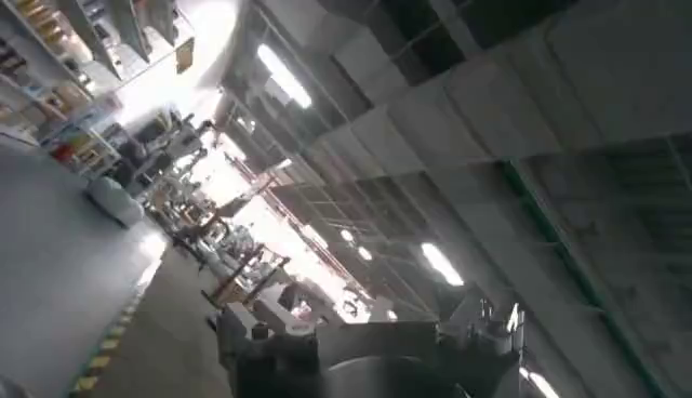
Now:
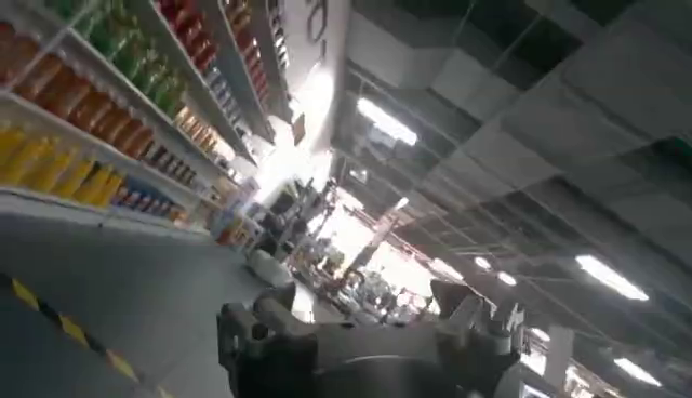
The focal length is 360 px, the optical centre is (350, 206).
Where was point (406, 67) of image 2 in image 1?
[314, 27]
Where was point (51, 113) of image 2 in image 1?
out of view
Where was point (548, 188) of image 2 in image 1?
[414, 181]
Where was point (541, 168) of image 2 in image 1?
[411, 161]
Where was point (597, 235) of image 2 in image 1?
[441, 229]
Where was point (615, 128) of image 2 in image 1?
[472, 141]
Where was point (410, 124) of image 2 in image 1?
[307, 87]
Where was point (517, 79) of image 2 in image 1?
[409, 74]
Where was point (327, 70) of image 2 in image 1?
[230, 1]
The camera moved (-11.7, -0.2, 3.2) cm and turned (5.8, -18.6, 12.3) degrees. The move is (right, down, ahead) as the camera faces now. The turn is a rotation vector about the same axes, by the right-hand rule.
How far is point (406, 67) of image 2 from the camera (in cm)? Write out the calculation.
Same point in image 1: (314, 27)
Lens distortion: small
Corrected for the turn = (314, 27) rotated by (-5.8, 18.6, -12.3) degrees = (398, 69)
Shift in x = 398 − 406 = -8 px, too small to triangulate
Depth ≈ 486.8 cm
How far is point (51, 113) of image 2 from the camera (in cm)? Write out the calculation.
Same point in image 1: out of view, so can't triangulate
Depth ≈ 145.1 cm
